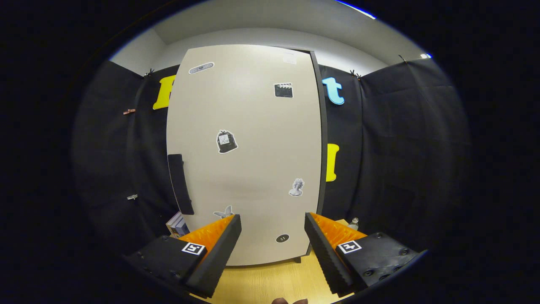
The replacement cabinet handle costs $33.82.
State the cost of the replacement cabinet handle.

$33.82

Quick one: depth of the tall beige shoe cabinet seen at (247, 147)?

28.2 centimeters

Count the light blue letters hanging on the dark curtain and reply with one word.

One

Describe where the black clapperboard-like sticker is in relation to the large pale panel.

The clapperboard-like sticker is on the upper right part of the large pale panel.

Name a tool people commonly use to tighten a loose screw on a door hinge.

A screwdriver

Which is the closer of the two, the spot seen at (354, 222) or the surface at (239, 136)?

the surface at (239, 136)

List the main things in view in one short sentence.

A pale cabinet-like panel with stickers, black curtains, yellow and blue letters, a wooden surface and two gripper fingers with orange parts are in view.

